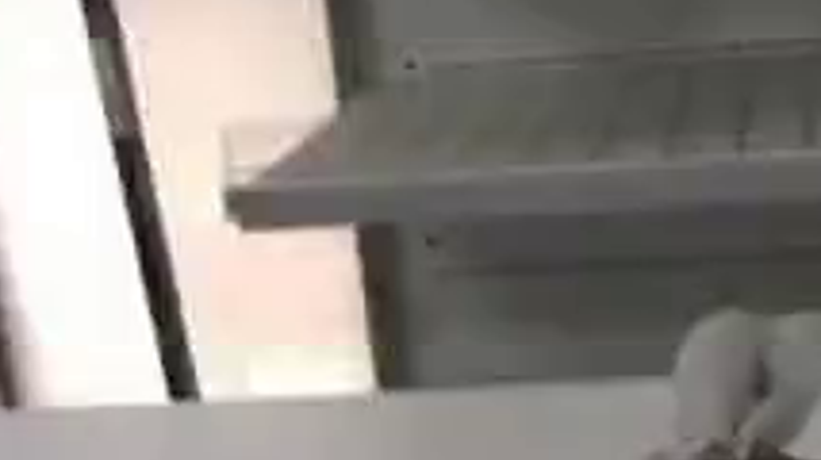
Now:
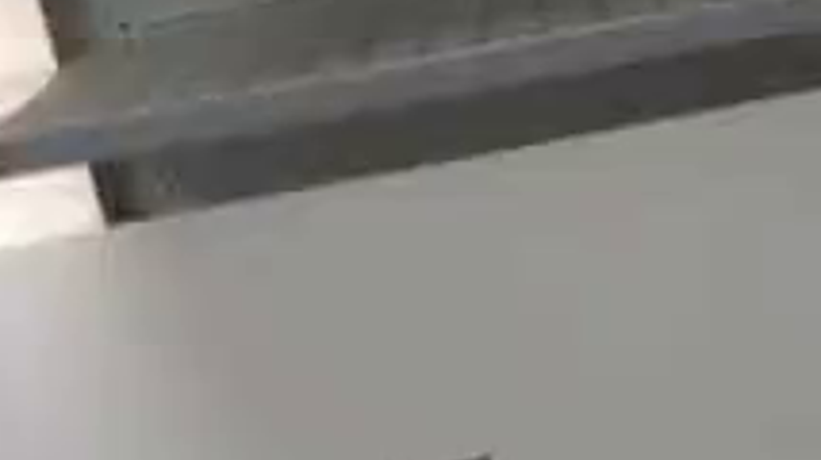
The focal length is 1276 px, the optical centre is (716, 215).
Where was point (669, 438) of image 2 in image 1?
out of view
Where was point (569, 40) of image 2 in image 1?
out of view
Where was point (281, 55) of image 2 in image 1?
[580, 128]
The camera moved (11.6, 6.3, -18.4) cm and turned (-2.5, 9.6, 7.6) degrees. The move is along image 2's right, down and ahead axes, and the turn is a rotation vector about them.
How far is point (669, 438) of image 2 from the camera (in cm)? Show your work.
Same point in image 1: out of view, so can't triangulate
Estimated depth ~ 38.2 cm
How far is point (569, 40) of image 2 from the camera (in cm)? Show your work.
Same point in image 1: out of view, so can't triangulate
Estimated depth ~ 117.8 cm
